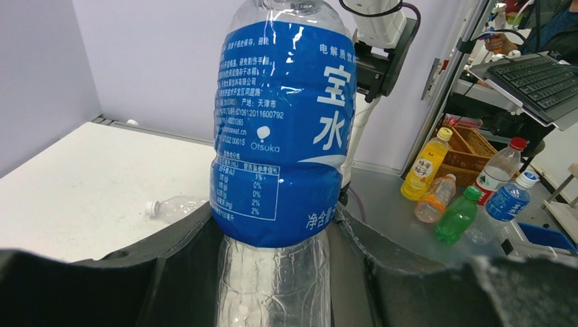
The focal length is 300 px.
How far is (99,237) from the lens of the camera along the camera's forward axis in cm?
61.0

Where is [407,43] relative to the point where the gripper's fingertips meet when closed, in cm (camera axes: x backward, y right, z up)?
(-31.6, 19.7, 21.3)

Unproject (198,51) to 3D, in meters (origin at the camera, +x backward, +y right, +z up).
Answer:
(-0.830, -0.252, 0.327)

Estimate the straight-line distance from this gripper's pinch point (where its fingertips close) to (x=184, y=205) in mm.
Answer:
606

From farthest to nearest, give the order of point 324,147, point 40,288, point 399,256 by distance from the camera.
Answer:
point 324,147 > point 399,256 > point 40,288

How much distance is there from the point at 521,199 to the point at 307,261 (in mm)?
619

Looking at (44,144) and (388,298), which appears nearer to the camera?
(388,298)

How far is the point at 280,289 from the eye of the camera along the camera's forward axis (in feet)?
0.370

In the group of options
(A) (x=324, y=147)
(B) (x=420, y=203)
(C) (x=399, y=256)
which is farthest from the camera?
(B) (x=420, y=203)

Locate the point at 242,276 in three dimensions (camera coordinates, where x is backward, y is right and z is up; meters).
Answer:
(-0.113, -0.017, -0.042)

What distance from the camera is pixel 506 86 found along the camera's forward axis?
1.785 feet

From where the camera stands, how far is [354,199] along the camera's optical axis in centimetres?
80.3

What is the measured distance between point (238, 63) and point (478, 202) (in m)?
0.868

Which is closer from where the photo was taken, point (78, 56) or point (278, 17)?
point (278, 17)

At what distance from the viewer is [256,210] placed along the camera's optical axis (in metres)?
0.097

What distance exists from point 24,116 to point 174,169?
0.388 m

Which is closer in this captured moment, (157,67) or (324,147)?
(324,147)

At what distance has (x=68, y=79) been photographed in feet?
2.775

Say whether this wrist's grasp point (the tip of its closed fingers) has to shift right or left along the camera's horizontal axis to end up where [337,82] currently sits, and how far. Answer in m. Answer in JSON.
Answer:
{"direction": "right", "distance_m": 0.021}

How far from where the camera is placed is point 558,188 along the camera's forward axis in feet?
7.456

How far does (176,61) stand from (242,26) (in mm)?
861

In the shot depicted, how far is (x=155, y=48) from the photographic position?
84.6cm

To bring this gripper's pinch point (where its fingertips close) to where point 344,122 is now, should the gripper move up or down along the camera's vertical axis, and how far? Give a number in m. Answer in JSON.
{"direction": "up", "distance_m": 0.032}

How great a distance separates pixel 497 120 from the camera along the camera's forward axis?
132.0 cm

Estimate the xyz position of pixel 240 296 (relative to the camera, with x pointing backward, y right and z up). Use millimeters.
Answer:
(-115, -18, -51)

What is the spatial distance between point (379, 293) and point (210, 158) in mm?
854

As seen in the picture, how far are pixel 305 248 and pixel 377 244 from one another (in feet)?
0.104
